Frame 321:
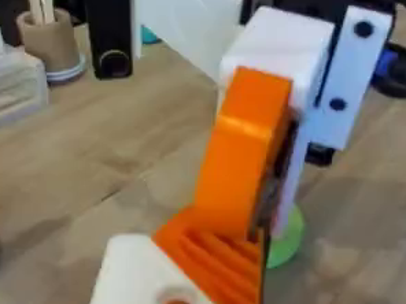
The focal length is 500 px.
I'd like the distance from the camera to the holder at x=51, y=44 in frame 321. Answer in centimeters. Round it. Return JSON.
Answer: {"estimate_cm": 59}
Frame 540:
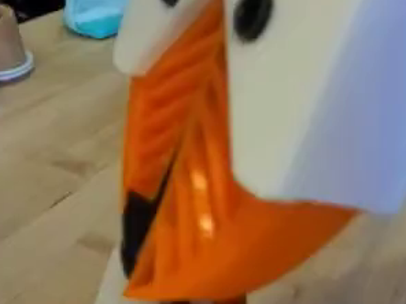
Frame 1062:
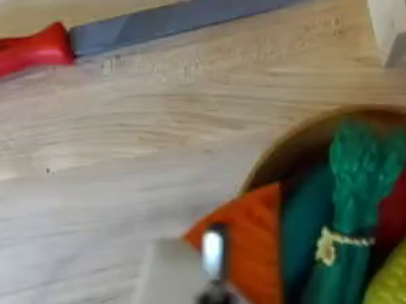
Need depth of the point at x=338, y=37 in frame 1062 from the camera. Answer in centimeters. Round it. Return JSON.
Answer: {"estimate_cm": 35}
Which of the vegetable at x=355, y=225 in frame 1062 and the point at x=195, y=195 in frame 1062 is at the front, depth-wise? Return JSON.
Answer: {"estimate": "vegetable at x=355, y=225 in frame 1062"}
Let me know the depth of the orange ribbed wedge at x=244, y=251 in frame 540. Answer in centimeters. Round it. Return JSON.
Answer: {"estimate_cm": 11}
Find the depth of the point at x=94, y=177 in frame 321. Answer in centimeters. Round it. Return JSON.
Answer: {"estimate_cm": 46}
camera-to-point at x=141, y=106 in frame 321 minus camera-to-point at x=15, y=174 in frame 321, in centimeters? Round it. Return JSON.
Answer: {"estimate_cm": 11}
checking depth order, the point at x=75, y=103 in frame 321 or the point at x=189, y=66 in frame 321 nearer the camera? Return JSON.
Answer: {"estimate": "point at x=75, y=103 in frame 321"}
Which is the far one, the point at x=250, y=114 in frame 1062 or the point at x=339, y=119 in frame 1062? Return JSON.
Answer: {"estimate": "point at x=250, y=114 in frame 1062"}
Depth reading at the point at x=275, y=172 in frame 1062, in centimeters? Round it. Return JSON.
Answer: {"estimate_cm": 26}
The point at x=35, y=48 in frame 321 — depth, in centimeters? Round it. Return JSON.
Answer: {"estimate_cm": 59}
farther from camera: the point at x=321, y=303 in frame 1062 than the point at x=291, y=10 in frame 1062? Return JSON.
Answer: {"estimate": false}
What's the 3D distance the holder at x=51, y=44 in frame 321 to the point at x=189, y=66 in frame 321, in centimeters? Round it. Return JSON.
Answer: {"estimate_cm": 17}
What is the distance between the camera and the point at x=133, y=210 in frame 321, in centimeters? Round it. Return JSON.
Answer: {"estimate_cm": 43}
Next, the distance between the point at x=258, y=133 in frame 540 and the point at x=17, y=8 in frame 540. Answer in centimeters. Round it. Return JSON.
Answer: {"estimate_cm": 277}
